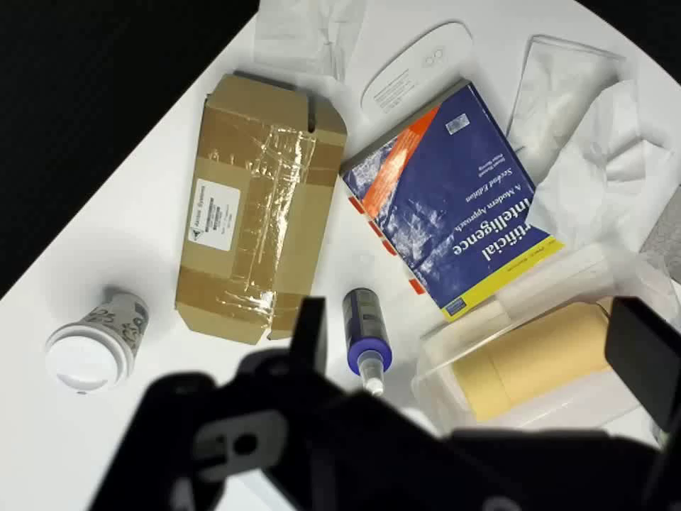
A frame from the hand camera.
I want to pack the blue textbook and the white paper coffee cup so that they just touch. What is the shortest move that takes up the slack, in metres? 0.294 metres
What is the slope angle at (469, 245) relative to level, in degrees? 2°
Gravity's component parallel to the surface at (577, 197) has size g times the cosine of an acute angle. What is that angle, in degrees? 83°
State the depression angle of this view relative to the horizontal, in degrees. 69°
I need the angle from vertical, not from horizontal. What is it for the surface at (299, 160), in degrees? 88°
